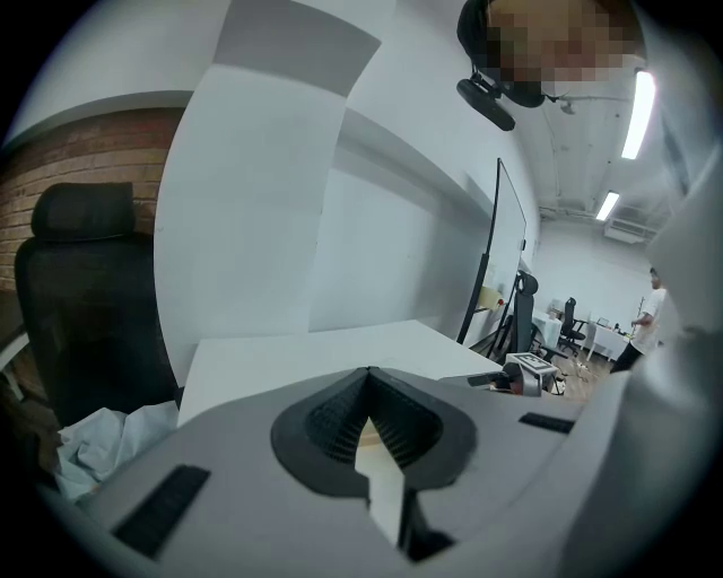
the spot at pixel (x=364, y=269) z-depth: 30 inches.
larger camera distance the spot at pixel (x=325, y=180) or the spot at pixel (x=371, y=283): The spot at pixel (x=371, y=283).
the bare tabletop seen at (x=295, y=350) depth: 15 inches.
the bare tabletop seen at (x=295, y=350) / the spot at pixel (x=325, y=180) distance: 17 inches.
